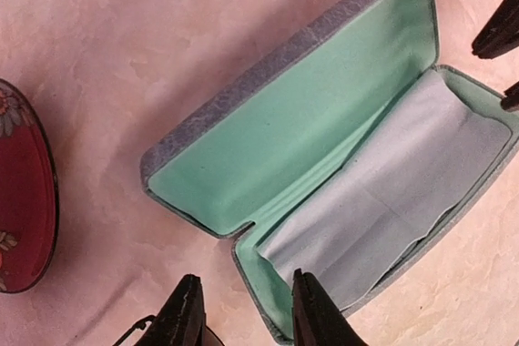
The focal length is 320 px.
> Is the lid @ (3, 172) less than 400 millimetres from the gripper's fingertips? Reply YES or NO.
YES
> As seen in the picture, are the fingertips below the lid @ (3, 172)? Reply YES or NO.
YES
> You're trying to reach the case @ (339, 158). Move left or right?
right
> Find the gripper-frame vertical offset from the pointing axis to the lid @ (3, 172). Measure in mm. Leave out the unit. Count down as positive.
23
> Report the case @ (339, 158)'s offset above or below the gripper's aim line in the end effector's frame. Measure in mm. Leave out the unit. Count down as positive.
-3
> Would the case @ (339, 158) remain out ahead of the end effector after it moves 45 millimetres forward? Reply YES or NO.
YES
